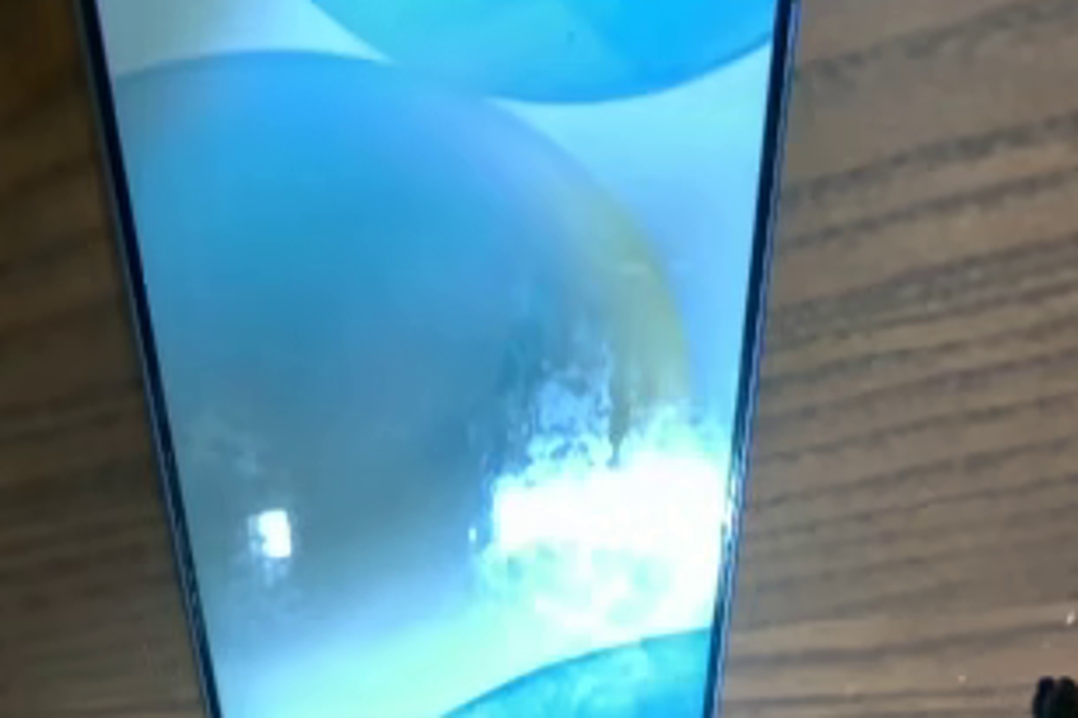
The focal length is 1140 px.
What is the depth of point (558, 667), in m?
0.165
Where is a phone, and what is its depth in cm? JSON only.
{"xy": [446, 75], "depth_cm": 12.1}
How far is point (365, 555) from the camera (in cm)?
15.2
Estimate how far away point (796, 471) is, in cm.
16.4
